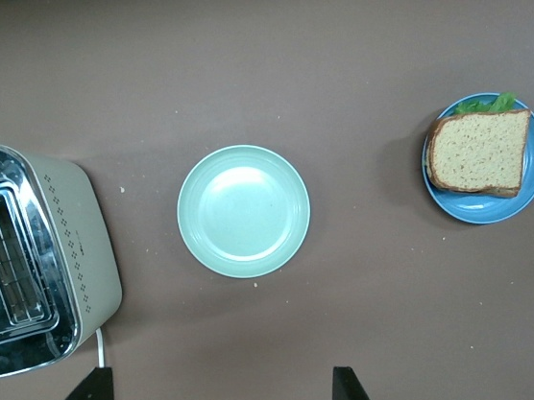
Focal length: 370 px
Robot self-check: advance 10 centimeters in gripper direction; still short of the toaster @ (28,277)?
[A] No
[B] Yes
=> [B] Yes
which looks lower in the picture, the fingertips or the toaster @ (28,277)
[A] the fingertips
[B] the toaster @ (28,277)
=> [A] the fingertips
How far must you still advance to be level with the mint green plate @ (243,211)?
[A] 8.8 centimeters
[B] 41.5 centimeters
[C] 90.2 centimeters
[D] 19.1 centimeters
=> [B] 41.5 centimeters
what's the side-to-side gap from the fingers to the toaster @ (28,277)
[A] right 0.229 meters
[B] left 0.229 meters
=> [B] left 0.229 meters
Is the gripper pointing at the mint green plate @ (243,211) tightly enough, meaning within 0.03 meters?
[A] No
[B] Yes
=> [A] No
